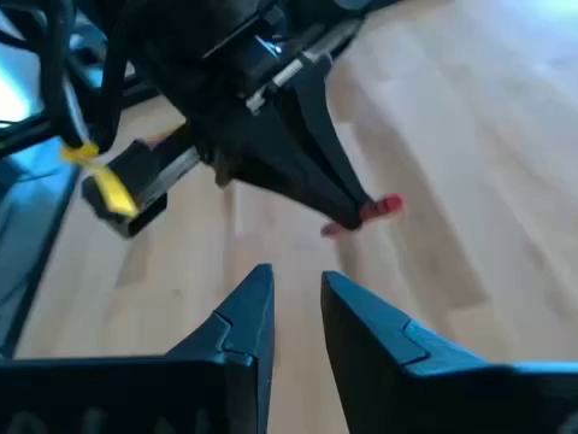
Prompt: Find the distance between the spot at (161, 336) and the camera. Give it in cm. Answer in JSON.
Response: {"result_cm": 31.7}

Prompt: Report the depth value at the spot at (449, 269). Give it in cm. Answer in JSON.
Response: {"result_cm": 28.0}

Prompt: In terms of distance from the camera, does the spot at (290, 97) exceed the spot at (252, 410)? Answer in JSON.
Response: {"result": true}

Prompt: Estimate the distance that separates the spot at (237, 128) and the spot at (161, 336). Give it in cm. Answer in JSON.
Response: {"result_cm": 22.0}

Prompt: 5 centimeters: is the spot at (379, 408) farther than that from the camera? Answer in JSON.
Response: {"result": true}

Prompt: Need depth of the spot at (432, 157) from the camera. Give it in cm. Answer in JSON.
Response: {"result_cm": 35.1}

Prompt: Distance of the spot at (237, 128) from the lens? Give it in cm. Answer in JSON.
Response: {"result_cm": 16.7}

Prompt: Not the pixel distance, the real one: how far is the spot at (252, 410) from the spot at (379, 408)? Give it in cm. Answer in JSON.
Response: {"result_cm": 2.4}

